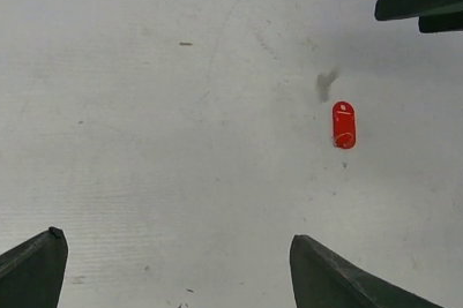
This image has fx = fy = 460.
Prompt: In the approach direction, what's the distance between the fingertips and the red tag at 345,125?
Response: The red tag at 345,125 is 23.9 centimetres ahead.

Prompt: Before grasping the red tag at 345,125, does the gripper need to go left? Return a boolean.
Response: false

